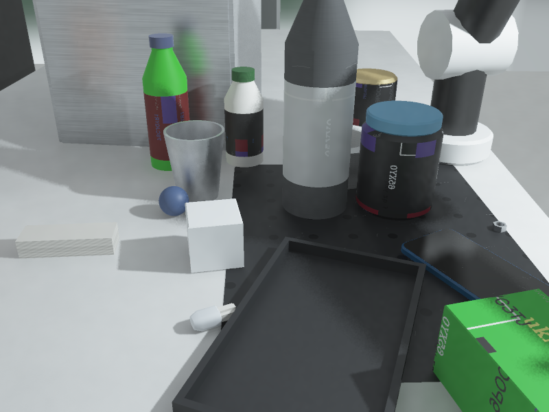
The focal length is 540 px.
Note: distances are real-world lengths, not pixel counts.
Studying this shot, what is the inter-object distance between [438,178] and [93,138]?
49.8 cm

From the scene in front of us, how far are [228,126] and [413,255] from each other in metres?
0.31

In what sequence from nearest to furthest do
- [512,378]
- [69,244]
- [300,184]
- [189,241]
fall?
[512,378] < [189,241] < [69,244] < [300,184]

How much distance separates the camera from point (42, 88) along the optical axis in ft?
3.52

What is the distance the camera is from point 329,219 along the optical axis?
0.61 metres

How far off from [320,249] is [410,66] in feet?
2.82

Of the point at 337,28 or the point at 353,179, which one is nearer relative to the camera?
the point at 337,28

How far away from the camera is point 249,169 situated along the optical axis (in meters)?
0.73

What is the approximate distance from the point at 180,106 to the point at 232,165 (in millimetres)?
107

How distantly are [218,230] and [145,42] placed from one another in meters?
0.36

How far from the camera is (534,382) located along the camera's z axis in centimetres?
31.2

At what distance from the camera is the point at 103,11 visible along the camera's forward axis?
71.7cm

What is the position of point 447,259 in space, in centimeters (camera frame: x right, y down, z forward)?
(16.7, 5.2, 52.3)

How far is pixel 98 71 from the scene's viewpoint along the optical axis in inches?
29.77

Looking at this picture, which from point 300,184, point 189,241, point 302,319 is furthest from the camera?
point 300,184

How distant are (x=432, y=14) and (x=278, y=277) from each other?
42.6cm

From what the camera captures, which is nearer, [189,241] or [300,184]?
[189,241]

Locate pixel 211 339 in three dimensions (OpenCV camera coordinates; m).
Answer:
(-0.050, 0.107, 0.434)

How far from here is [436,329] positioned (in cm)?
44.6

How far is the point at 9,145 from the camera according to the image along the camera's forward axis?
801 millimetres

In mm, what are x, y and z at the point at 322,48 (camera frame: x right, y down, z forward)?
(46, -152, 522)

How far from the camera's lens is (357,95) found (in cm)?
73.5
